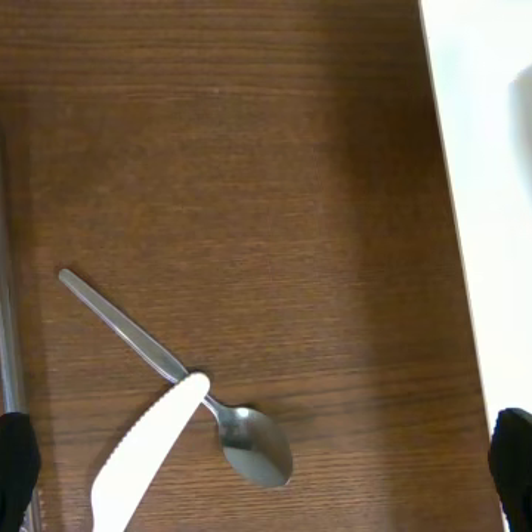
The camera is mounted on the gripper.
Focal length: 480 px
How far must I translate sideways so my jaws align with the small metal spoon at (181, 374)? In centimetres, please. left: 4.0 cm
How far must I translate sideways so my jaws align with the white plastic knife at (145, 461)? In centimetres, please. left: 5.5 cm
For the white plastic knife at (145, 461), give the up-or-down offset from the gripper's boresight in the wrist image. In centimetres, please. down: 10.3 cm
Report the distance the white plastic knife at (145, 461) lies ahead of the fingertips along the gripper's heading. In centimetres, please. 8.6 cm
